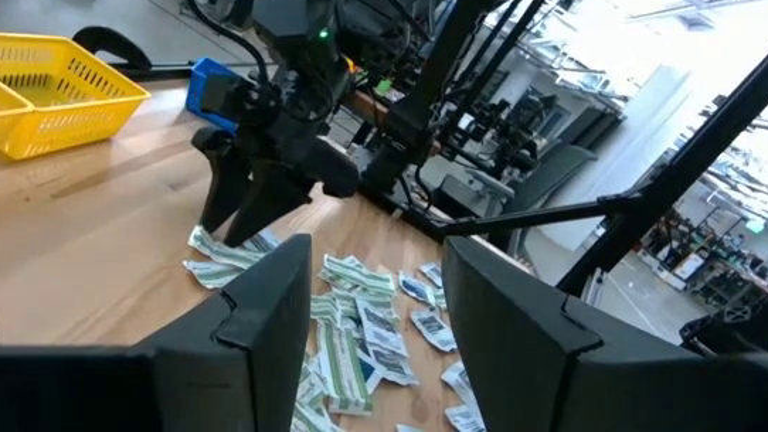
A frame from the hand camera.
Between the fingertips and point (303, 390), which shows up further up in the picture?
The fingertips

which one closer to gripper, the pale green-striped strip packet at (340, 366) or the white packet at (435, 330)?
The pale green-striped strip packet

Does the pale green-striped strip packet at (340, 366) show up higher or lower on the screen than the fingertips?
Lower

